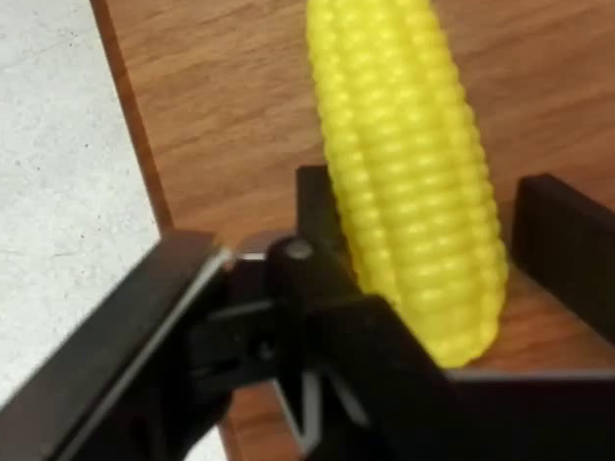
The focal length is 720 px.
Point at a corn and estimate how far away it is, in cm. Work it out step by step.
Location: (405, 157)
Endpoints: (329, 172), (478, 136)
Span in pixels = √((478 − 329)² + (172 − 136)²) = 153 px
Real span ≈ 3.4 cm
Depth = focal length × real span / span in pixels = 720 × 3.4 / 153 = 16.0 cm
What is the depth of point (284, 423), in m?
0.173
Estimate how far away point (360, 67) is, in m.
0.160
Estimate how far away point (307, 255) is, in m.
0.124
